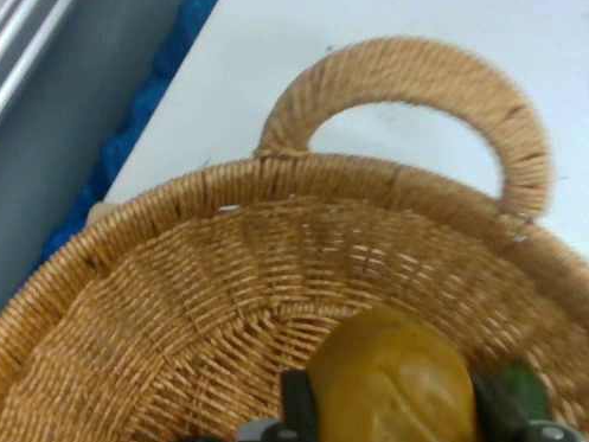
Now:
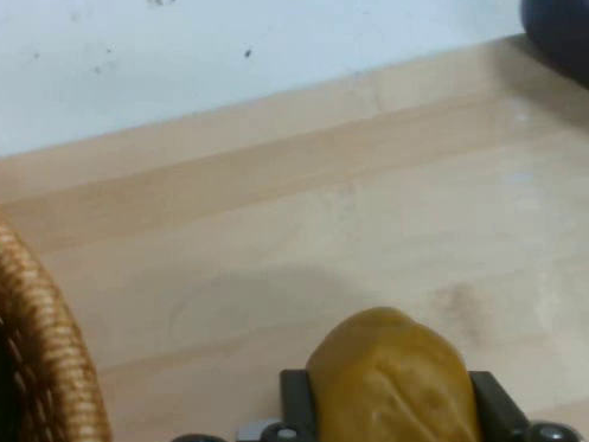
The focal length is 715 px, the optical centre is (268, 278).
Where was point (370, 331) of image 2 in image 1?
moved
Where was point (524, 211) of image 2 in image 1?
out of view
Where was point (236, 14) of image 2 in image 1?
out of view
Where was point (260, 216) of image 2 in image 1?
out of view
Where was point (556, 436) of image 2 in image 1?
on the gripper
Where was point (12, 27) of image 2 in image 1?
[562, 148]
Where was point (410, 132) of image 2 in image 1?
out of view
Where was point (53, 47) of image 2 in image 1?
out of view
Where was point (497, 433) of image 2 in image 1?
on the gripper
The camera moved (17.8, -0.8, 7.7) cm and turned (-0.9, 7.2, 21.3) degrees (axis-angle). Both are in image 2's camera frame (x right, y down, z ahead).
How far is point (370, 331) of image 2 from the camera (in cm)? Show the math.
Same point in image 1: it moved, so can't triangulate
Depth by eye ≈ 17.8 cm
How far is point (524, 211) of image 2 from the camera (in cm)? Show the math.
Same point in image 1: out of view, so can't triangulate
Depth by eye ≈ 26.7 cm
